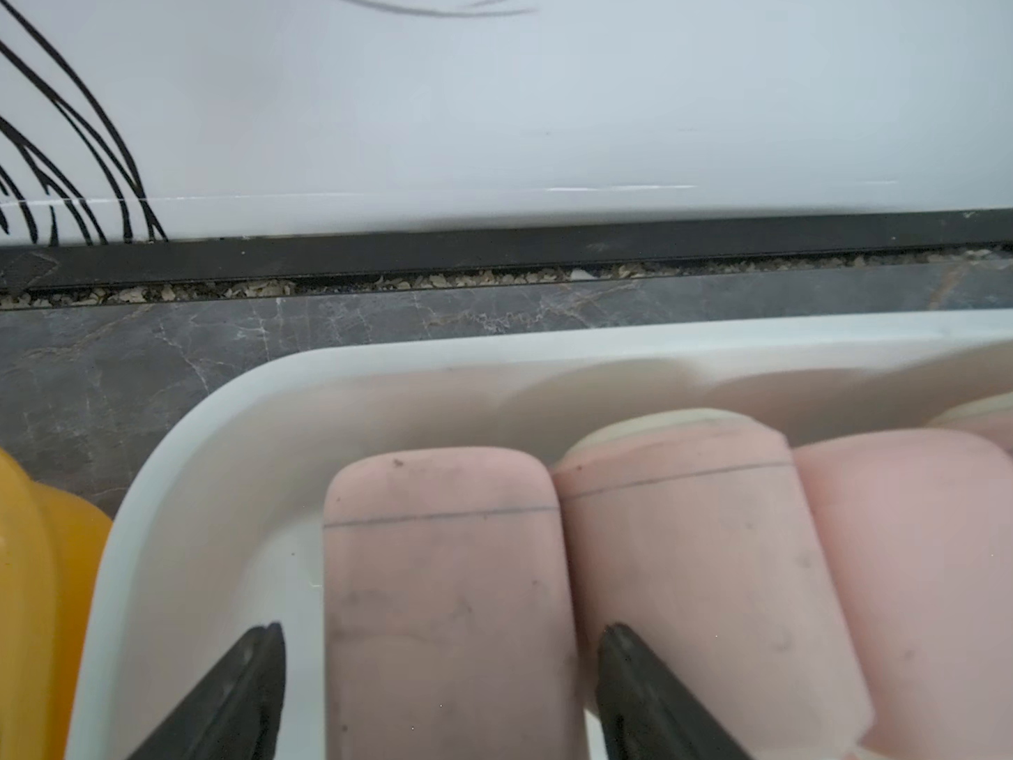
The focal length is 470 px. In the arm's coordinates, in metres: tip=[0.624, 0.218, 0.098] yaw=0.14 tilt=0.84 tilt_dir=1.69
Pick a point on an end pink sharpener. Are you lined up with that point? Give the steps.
End pink sharpener: at (442, 545)
Going straight down, the gripper lands at: (441, 649)
Gap right in the image ≈ 0.001 m
Gap up in the image ≈ 0.018 m
Image right, in the arm's axes = (cos(yaw), sin(yaw)) = (cos(0.14), sin(0.14)) = (0.990, 0.140)
Image up, in the arm's axes = (-sin(yaw), cos(yaw)) = (-0.140, 0.990)
Move = gap right * image right + gap up * image up = 0.001 * (0.990, 0.140) + 0.018 * (-0.140, 0.990) = (-0.002, 0.018) m
New position = tip + move = (0.624, 0.218) + (-0.002, 0.018) = (0.622, 0.236) m
Length of the move = sqrt((-0.002)^2 + 0.018^2) = 0.018 m
Lined up (within 0.02 m)? 0.018 < 0.02, so yes
